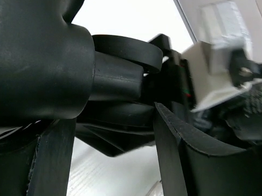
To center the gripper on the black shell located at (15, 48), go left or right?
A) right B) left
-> B
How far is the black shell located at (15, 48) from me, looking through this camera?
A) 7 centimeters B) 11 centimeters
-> A
